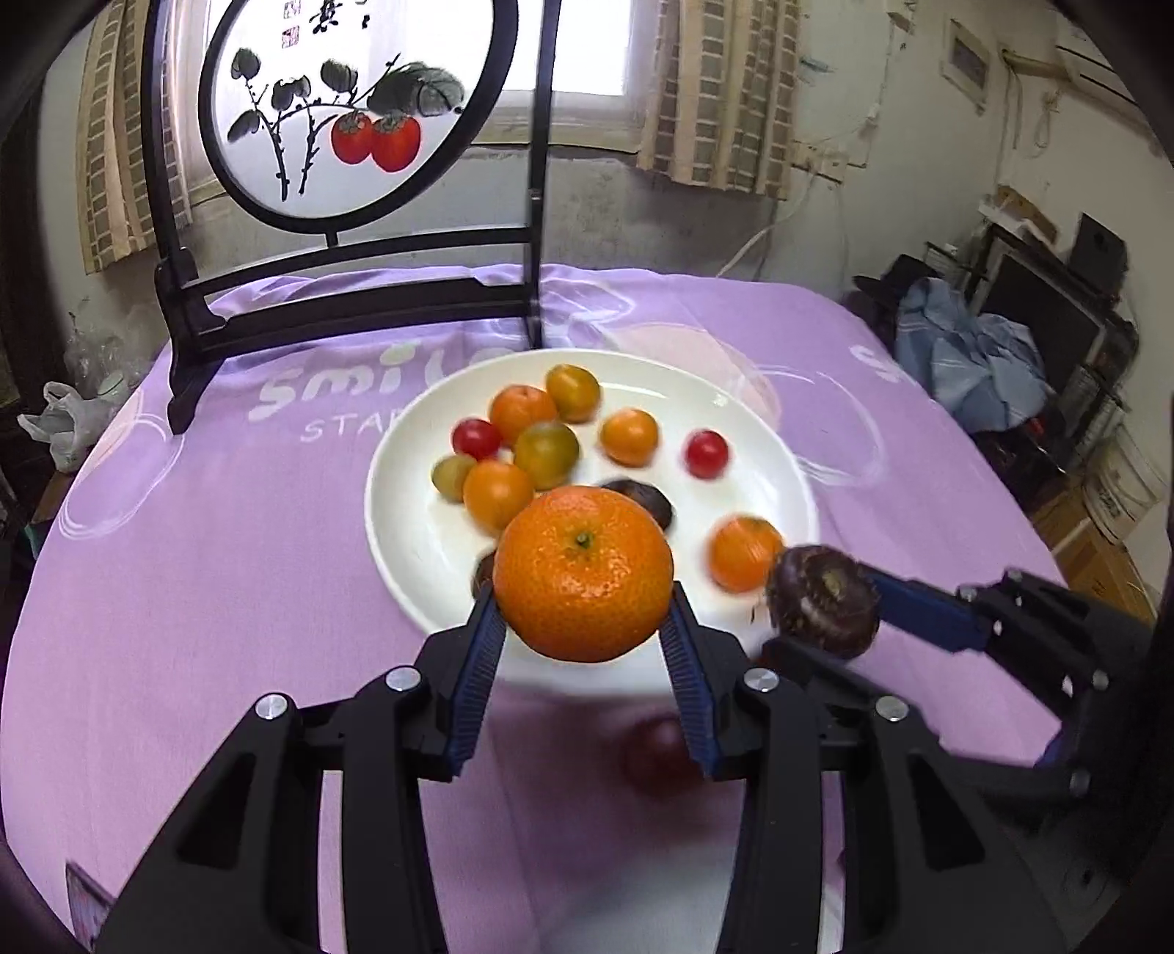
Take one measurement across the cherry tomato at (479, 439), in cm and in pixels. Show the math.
True span ≈ 3.0 cm
Edges: (453, 431), (499, 446)
Apparent span = sqrt((499 - 453)^2 + (446 - 431)^2) = 48 px
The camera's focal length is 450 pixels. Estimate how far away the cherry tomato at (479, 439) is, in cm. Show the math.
Depth = focal length * true span / apparent span = 450 * 3.0 / 48 = 28.1 cm
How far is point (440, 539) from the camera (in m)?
0.237
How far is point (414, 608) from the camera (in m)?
0.176
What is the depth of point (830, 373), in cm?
39.5
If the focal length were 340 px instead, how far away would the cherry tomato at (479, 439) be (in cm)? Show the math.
Depth = focal length * true span / apparent span = 340 * 3.0 / 48 = 21.2 cm
